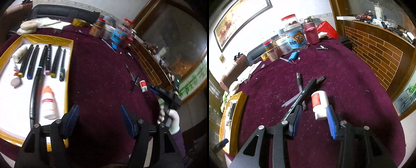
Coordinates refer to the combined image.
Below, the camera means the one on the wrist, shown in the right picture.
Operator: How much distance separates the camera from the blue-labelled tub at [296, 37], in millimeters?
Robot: 356mm, roughly.
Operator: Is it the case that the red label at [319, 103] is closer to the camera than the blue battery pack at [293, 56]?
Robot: yes
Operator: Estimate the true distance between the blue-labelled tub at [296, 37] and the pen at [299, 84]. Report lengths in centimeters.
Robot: It's about 28.3cm.
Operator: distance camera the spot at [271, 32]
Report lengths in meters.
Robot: Maybe 1.219m.
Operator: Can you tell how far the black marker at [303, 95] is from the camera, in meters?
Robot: It's about 0.190m away.
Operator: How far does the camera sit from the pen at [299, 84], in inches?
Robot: Its depth is about 9.4in.
